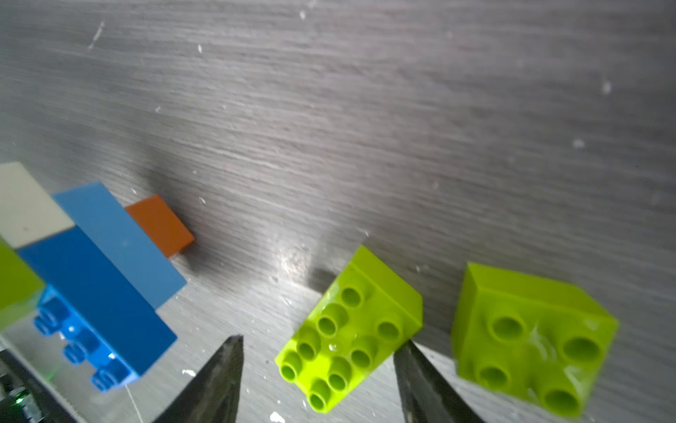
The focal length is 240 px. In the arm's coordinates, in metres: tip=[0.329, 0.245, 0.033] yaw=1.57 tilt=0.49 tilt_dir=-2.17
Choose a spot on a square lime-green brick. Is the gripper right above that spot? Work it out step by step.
Square lime-green brick: at (530, 340)
Spot straight below the gripper: (341, 350)
Error right in the picture ≈ 0.058 m
Error up in the picture ≈ 0.022 m
Picture right, in the arm's axes = (cos(yaw), sin(yaw)) = (cos(1.57), sin(1.57)) = (0.001, 1.000)
Picture up, in the arm's axes = (-sin(yaw), cos(yaw)) = (-1.000, 0.001)
Move = error right × picture right + error up × picture up = 0.058 × (0.001, 1.000) + 0.022 × (-1.000, 0.001) = (-0.022, 0.058) m
Target = tip + move = (0.329, 0.245) + (-0.022, 0.058) = (0.307, 0.303) m
Length of the move = √((-0.022)² + 0.058²) = 0.062 m
Lined up (within 0.02 m)? 0.062 ≥ 0.02, so no
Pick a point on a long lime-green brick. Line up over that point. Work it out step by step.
Long lime-green brick: at (351, 337)
Spot straight below the gripper: (341, 350)
Error right in the picture ≈ 0.004 m
Error up in the picture ≈ 0.007 m
Picture right, in the arm's axes = (cos(yaw), sin(yaw)) = (cos(1.57), sin(1.57)) = (0.001, 1.000)
Picture up, in the arm's axes = (-sin(yaw), cos(yaw)) = (-1.000, 0.001)
Move = error right × picture right + error up × picture up = 0.004 × (0.001, 1.000) + 0.007 × (-1.000, 0.001) = (-0.007, 0.004) m
Target = tip + move = (0.329, 0.245) + (-0.007, 0.004) = (0.322, 0.249) m
Length of the move = √((-0.007)² + 0.004²) = 0.008 m
Lined up before the move (within 0.02 m)? 0.008 < 0.02, so yes
